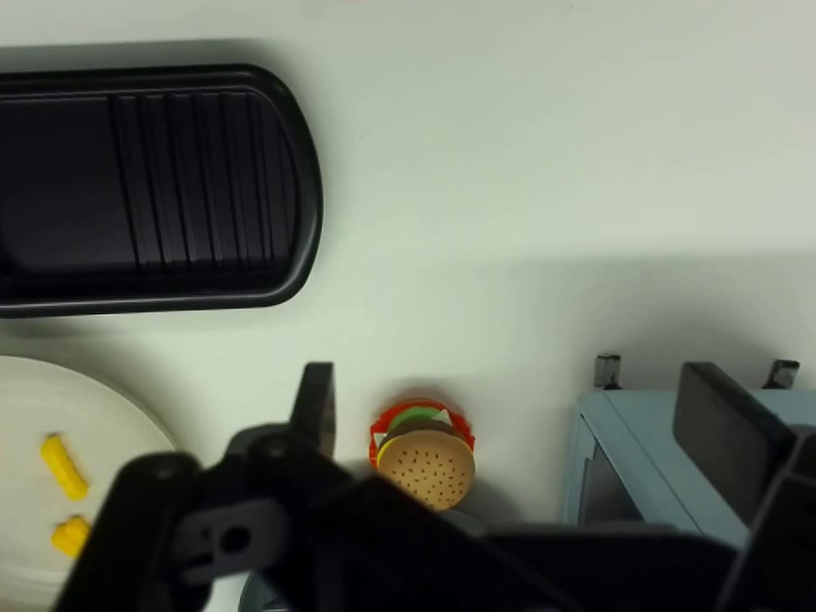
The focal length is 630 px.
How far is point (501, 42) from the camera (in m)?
0.391
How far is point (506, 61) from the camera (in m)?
0.395
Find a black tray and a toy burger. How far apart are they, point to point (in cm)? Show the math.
Black tray: pixel (53, 190), depth ≈ 41.7 cm
Toy burger: pixel (427, 468), depth ≈ 43.2 cm
Offset across the image ≈ 31.0 cm
Depth offset = 43.2 - 41.7 = 1.5 cm
Straight-line distance = sqrt(offset across the image^2 + depth offset^2) = sqrt(31.0^2 + 1.5^2) = 31.0 cm
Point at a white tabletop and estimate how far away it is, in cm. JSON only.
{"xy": [481, 190], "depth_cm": 42.3}
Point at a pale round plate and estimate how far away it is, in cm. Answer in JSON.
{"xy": [3, 543], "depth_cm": 51.5}
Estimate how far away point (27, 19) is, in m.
0.384
